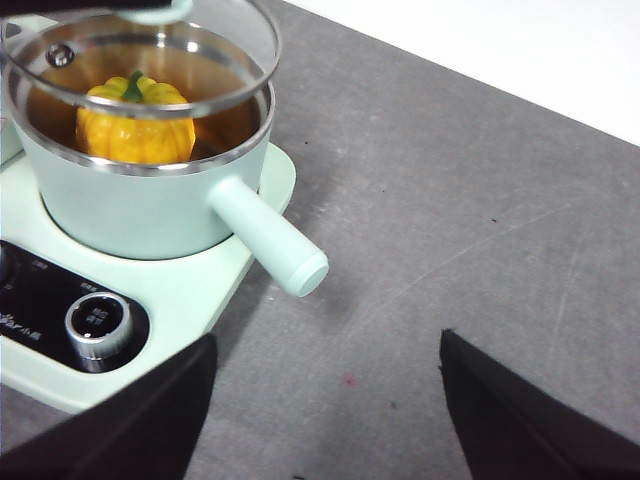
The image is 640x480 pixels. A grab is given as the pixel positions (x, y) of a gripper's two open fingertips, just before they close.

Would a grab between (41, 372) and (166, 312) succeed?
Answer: Yes

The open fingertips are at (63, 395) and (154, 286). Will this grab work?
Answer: No

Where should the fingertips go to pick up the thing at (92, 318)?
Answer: [[49, 348], [151, 316]]

